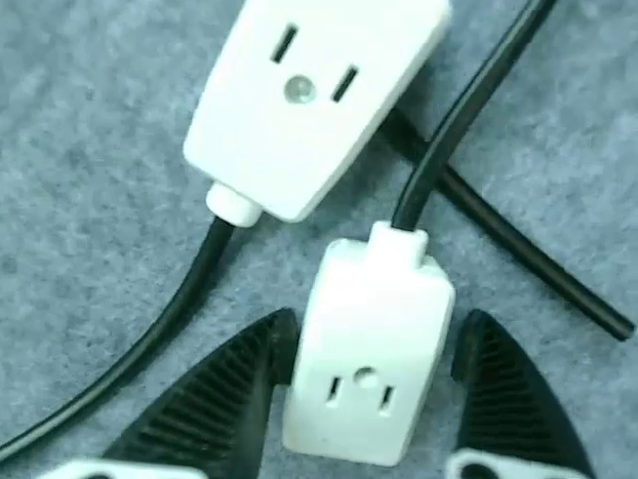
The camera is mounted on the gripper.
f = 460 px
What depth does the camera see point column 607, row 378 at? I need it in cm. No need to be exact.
About 14 centimetres
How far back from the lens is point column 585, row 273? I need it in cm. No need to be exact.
About 14 centimetres
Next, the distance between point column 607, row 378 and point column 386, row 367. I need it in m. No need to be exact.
About 0.08 metres
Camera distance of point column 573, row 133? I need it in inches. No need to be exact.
About 5 inches
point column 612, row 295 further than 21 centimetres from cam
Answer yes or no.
No
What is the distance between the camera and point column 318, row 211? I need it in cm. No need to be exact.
About 13 centimetres
